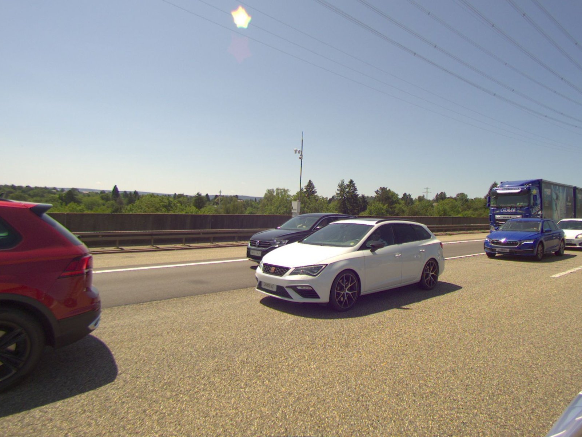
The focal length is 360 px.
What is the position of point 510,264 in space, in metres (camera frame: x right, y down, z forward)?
(6.88, 1.38, 11.15)

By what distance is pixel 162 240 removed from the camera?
16.3 m

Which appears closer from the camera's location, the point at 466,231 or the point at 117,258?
the point at 117,258

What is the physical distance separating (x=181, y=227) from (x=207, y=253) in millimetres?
3683

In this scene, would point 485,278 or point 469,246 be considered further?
point 469,246

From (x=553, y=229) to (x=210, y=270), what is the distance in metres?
12.1

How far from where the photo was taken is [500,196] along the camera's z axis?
2437cm

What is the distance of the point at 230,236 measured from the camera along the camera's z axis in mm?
18374

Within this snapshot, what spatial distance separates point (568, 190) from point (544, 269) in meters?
21.6

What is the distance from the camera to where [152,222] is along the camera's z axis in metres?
15.9

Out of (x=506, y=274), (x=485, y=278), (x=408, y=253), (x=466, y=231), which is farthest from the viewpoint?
(x=466, y=231)

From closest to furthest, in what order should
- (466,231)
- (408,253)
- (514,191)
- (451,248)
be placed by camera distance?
(408,253)
(451,248)
(514,191)
(466,231)

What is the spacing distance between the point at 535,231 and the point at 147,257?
537 inches

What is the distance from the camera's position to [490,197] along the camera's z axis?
2397cm

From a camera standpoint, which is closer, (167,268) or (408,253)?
(408,253)

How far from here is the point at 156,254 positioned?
13.2 meters

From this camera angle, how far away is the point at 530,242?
39.7ft

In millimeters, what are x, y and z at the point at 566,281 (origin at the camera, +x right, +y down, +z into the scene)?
(6425, 1413, 8279)

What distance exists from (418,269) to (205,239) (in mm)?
12438

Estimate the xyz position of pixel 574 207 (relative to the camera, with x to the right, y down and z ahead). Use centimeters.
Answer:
(2208, -85, 2756)

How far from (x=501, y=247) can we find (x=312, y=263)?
33.0ft

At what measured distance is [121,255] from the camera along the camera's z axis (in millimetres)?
13039

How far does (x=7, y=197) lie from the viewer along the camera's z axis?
358cm
